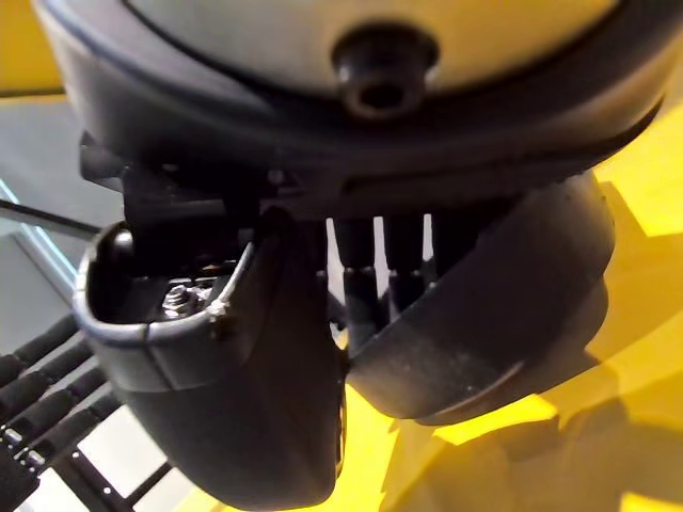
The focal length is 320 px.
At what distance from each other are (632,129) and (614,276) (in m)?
0.107

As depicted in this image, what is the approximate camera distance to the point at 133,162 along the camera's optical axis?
6.9 cm

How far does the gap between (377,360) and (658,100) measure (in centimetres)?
9.2

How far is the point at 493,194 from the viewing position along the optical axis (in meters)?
0.074

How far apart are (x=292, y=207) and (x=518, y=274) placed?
62 mm

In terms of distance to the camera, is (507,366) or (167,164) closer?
(167,164)

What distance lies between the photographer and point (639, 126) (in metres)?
0.063

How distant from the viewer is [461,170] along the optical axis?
0.212ft

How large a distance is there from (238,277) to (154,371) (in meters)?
0.025

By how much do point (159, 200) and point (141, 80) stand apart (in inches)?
0.96

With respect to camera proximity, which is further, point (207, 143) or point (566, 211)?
point (566, 211)

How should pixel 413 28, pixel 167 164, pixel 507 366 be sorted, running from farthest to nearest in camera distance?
pixel 507 366
pixel 167 164
pixel 413 28

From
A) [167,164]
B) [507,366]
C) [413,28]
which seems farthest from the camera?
[507,366]

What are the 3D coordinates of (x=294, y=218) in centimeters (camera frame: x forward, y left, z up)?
(8.2, 1.4, 1.1)

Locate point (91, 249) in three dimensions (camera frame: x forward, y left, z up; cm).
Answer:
(7.8, 6.2, 0.3)

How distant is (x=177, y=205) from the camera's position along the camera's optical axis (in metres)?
0.070

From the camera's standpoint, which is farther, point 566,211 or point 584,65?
point 566,211

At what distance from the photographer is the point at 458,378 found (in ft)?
0.320

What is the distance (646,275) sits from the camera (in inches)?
5.35

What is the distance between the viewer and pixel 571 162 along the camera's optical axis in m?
0.065

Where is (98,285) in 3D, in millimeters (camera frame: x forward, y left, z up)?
(72, 56, -6)

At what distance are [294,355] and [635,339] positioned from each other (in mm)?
135

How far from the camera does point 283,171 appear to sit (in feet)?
0.220
